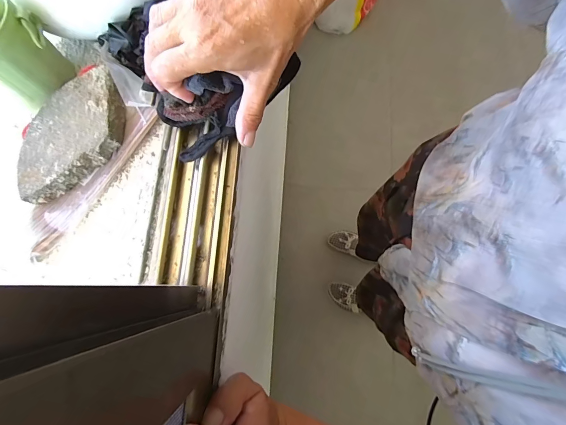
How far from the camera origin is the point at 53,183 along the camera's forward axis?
11.83 inches

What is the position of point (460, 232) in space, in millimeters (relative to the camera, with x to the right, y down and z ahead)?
(164, 19, 303)

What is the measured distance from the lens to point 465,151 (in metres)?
0.367

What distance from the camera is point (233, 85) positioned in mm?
287

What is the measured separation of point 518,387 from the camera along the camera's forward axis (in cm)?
22.4

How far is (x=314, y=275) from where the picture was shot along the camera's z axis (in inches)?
51.98

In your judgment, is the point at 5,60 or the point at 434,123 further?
the point at 434,123

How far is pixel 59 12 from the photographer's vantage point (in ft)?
0.963

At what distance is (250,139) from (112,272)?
18.0 cm

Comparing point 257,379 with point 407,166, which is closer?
point 407,166

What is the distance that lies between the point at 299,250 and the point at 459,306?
1036 millimetres

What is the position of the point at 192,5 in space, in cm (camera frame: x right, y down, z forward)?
(-6.5, -14.9, 22.9)

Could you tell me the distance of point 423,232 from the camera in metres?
0.360

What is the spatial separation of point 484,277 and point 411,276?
0.307 ft

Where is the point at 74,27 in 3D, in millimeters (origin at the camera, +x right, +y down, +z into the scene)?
(-203, -181, 307)

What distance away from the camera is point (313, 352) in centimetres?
125.4

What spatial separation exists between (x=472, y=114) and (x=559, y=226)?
25.8cm

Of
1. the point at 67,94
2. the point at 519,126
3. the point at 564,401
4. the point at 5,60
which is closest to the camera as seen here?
the point at 564,401

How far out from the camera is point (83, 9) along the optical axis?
0.297 m

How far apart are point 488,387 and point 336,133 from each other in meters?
1.330

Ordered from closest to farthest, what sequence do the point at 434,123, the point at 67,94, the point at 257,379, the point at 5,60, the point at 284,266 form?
the point at 5,60
the point at 67,94
the point at 257,379
the point at 284,266
the point at 434,123

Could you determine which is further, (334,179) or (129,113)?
(334,179)

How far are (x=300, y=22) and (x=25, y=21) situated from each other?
9.58 inches
